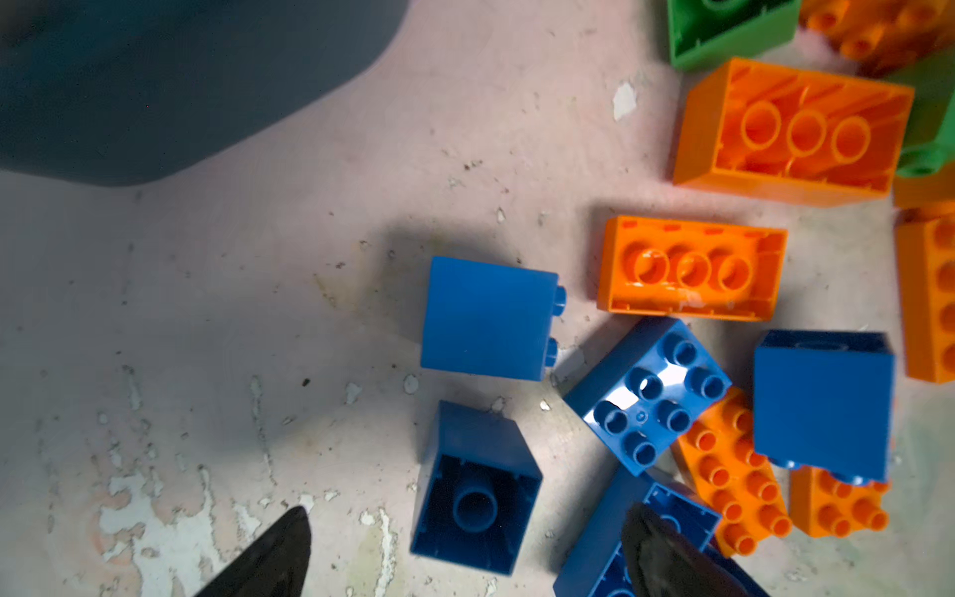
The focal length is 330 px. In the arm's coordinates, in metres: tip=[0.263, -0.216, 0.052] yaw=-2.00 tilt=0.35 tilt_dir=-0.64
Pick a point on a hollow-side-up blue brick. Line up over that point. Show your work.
Hollow-side-up blue brick: at (475, 501)
Where the gripper would land: (460, 506)
Gap right in the picture ≈ 0.005 m
Gap up in the picture ≈ -0.002 m
Picture right, in the arm's axes = (cos(yaw), sin(yaw)) = (cos(-2.00), sin(-2.00)) = (-0.416, -0.909)
Picture up, in the arm's axes = (-sin(yaw), cos(yaw)) = (0.909, -0.416)
Move = gap right × picture right + gap up × picture up = 0.005 × (-0.416, -0.909) + (-0.002) × (0.909, -0.416) = (-0.004, -0.004) m
New position = tip + move = (0.263, -0.216) + (-0.004, -0.004) = (0.259, -0.220) m
Length of the move = √((-0.004)² + (-0.004)²) = 0.006 m
Lined up already (within 0.02 m)? 0.006 < 0.02, so yes
